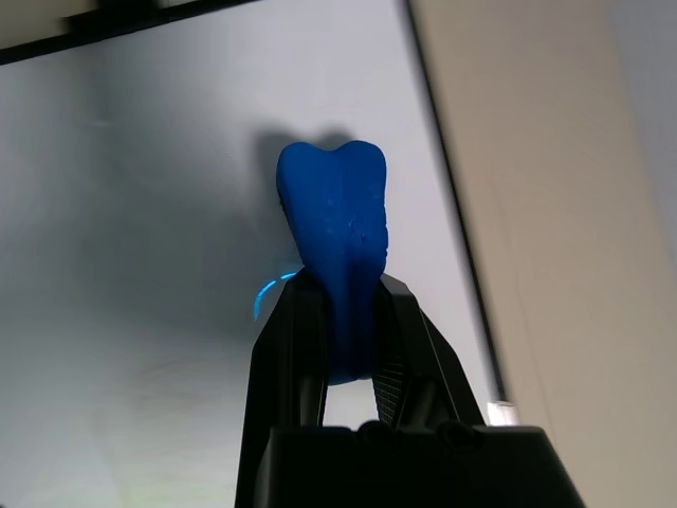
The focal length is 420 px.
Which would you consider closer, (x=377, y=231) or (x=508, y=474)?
(x=508, y=474)

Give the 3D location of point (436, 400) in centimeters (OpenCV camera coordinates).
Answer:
(2.1, 3.0, 8.4)

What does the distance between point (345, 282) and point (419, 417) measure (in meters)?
0.041

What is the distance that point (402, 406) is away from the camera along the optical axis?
8.9 cm

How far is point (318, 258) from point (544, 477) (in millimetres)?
72

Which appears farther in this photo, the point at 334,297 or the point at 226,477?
the point at 226,477

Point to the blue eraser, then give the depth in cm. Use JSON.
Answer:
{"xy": [336, 227], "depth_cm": 11.6}

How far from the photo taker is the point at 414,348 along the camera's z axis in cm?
9.1

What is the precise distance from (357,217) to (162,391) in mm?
110

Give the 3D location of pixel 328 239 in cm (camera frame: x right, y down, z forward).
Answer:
(-0.1, -0.4, 11.5)

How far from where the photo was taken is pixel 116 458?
162 millimetres

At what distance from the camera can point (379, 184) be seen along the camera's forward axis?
0.413ft

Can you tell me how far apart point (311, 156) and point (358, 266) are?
0.035 metres

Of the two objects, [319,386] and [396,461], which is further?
[319,386]

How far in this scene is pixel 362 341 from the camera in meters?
0.115

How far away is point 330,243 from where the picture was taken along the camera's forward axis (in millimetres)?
115

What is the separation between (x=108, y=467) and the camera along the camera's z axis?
16.2 cm

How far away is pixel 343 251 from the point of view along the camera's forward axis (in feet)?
0.380
